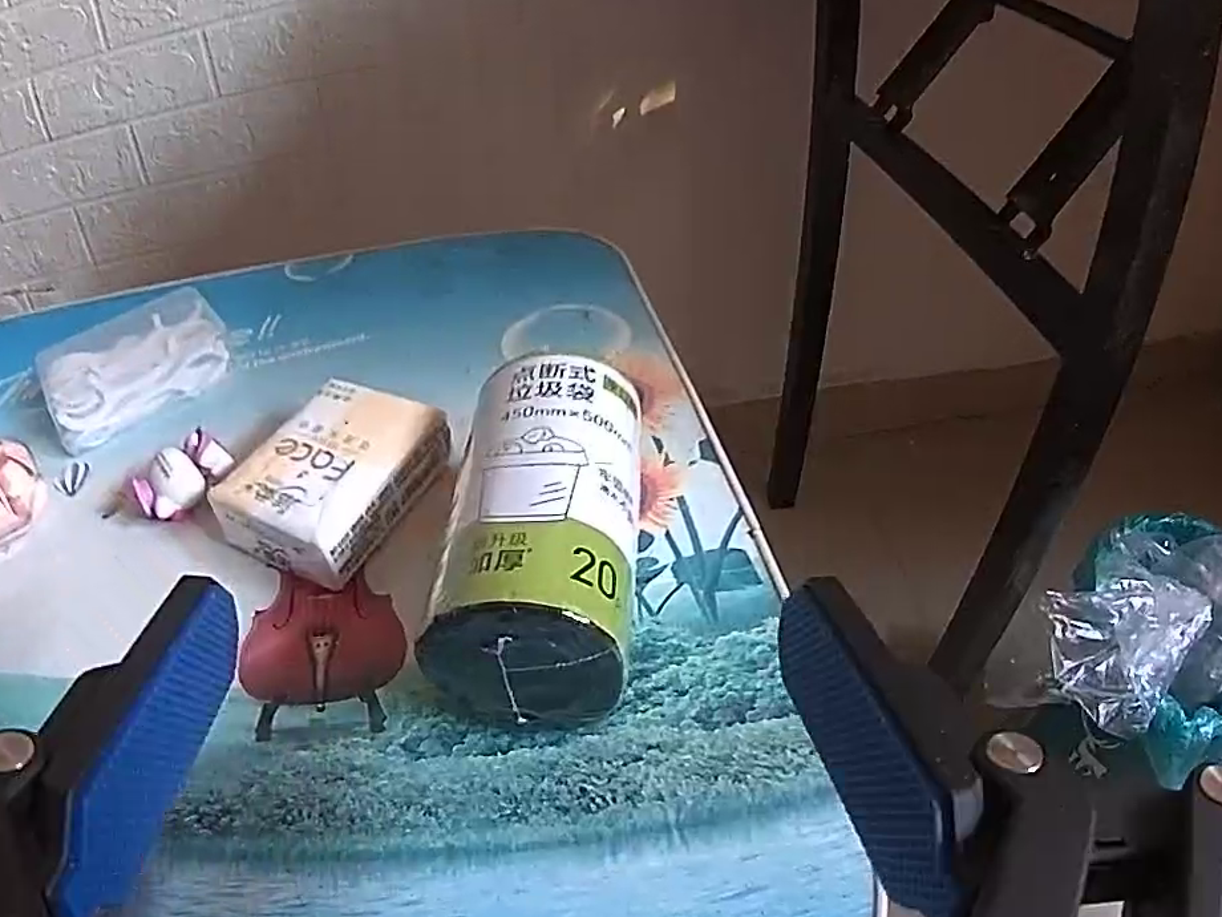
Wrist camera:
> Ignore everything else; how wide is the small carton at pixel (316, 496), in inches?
3
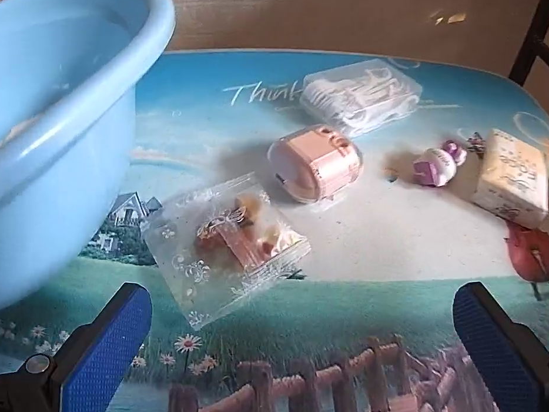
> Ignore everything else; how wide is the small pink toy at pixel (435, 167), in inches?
1
